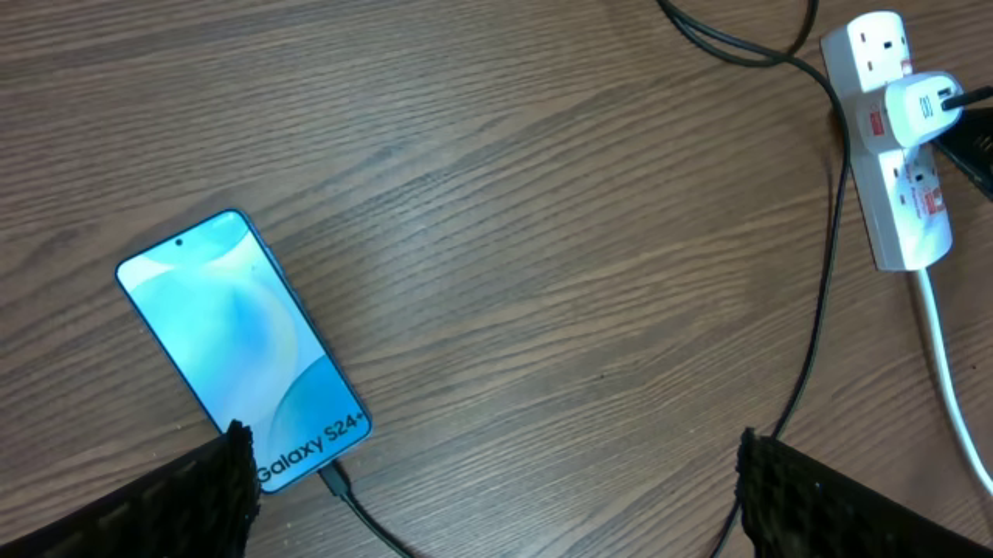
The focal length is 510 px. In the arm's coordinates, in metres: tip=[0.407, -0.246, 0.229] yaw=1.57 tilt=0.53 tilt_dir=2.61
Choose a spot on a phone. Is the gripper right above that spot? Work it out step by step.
Phone: pixel (205, 285)
Spot straight below the gripper: (389, 331)
Offset right in the image ≈ -0.103 m
Offset up in the image ≈ 0.028 m
Image right, in the arm's axes = (cos(yaw), sin(yaw)) = (cos(1.57), sin(1.57)) = (0.001, 1.000)
Image up, in the arm's axes = (-sin(yaw), cos(yaw)) = (-1.000, 0.001)
Move = offset right × image right + offset up × image up = -0.103 × (0.001, 1.000) + 0.028 × (-1.000, 0.001) = (-0.028, -0.103) m
Goal = tip + move = (0.407, -0.246) + (-0.028, -0.103) = (0.379, -0.349) m
Length of the move = √((-0.028)² + (-0.103)²) = 0.107 m
Lined up (within 0.02 m)? 0.107 ≥ 0.02, so no
